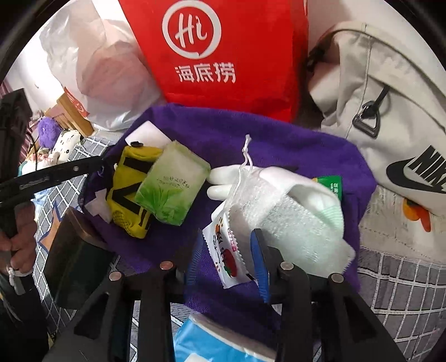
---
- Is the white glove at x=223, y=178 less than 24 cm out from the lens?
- Yes
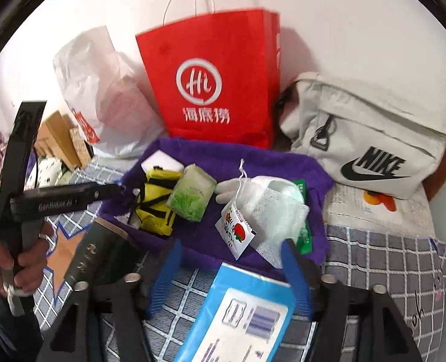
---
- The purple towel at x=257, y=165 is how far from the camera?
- Depth: 33.4 cm.
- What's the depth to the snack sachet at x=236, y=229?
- Maybe 22.7 cm.
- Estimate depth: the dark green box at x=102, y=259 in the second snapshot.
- Estimated at 19.2 cm.
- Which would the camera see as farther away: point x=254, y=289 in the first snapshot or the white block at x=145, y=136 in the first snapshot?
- Looks like the white block at x=145, y=136 in the first snapshot.
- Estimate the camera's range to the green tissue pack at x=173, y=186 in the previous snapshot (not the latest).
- The depth is 16.4 cm.
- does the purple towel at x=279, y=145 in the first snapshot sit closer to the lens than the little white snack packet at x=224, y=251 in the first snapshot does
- No
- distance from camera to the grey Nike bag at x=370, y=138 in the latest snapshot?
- The depth is 21.7 cm.
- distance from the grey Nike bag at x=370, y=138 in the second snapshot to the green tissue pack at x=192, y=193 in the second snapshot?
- Roughly 28.7 cm in a straight line.
